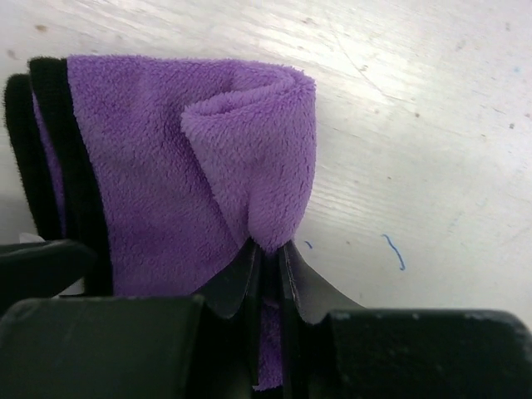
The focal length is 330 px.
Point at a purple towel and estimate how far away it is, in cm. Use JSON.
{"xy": [160, 162], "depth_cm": 12.5}
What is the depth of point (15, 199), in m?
0.142
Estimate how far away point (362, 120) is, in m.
0.141
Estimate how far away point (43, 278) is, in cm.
8.9
